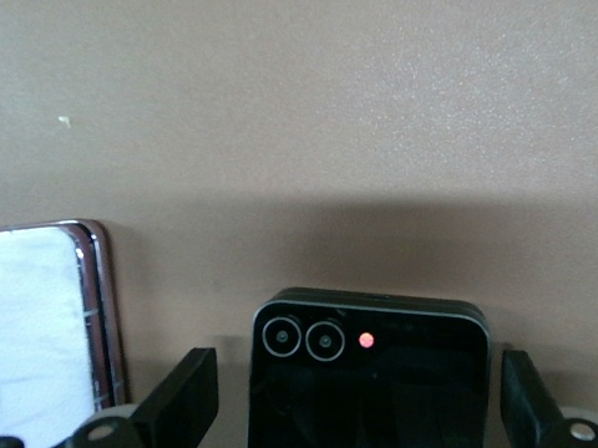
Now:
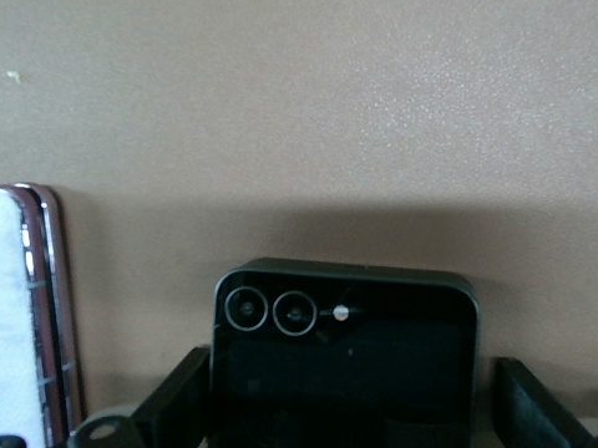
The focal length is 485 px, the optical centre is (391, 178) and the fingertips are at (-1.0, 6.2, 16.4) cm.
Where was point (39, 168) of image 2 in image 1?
[88, 205]
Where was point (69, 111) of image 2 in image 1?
[114, 151]
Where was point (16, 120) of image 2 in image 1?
[67, 161]
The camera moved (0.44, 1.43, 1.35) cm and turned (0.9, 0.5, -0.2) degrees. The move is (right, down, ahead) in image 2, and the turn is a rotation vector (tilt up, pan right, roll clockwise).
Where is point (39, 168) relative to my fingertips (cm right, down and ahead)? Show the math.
Match in image 1: (88, 205)
Lens distortion: small
With the camera's turn undone = (88, 205) rotated by (-0.9, -0.5, 0.2) degrees = (82, 212)
Shift in y = 212 - 168 = 44 px
Pixels from centre = 212 - 178 = 34 px
Depth = (focal length * move down - pixels from centre * move ahead) / shift = (485 * 1.43 - 34 * 1.35) / 44 = (693.55 - 45.9) / 44 = 647.65 / 44 = 14.7 cm
Right of the camera = (x - centre x) * depth / focal length = (39 - 391) * 14.7 / 485 = -10.7 cm
Down from the camera = (y - centre y) * depth / focal length = (168 - 178) * 14.7 / 485 = -0.3 cm
From the fingertips = (right, down, depth) - fingertips = (-10.7, -0.3, 14.7) - (-1.0, 6.2, 16.4) = (-9.7, -6.5, -1.7) cm
Would the fingertips close on that exact spot? no
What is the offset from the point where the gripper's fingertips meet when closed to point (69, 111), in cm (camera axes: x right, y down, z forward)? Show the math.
Match in image 1: (114, 151)
Lens distortion: small
With the camera's turn undone = (114, 151) rotated by (-0.9, -0.5, 0.2) degrees = (109, 158)
Shift in y = 158 - 111 = 47 px
Pixels from centre = 158 - 178 = -20 px
Depth = (focal length * move down - pixels from centre * move ahead) / shift = (485 * 1.43 - (-20) * 1.35) / 47 = (693.55 - (-27)) / 47 = 720.55 / 47 = 15.3 cm
Right of the camera = (x - centre x) * depth / focal length = (69 - 391) * 15.3 / 485 = -10.2 cm
Down from the camera = (y - centre y) * depth / focal length = (111 - 178) * 15.3 / 485 = -2.1 cm
From the fingertips = (right, down, depth) - fingertips = (-10.2, -2.1, 15.3) - (-1.0, 6.2, 16.4) = (-9.2, -8.3, -1.1) cm
Would the fingertips close on that exact spot? no
